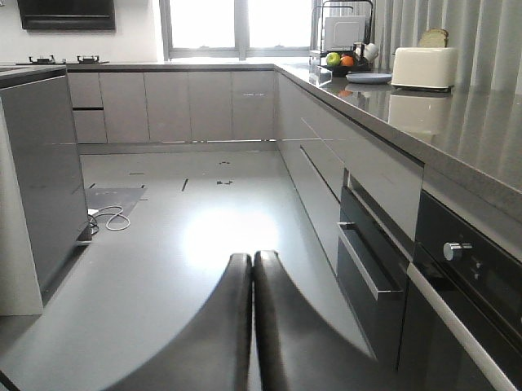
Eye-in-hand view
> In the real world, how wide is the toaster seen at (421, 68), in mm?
143 mm
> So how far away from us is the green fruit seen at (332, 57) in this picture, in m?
2.091 m
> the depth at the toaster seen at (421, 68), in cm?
147.6 cm
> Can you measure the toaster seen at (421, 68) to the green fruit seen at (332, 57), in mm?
685 mm
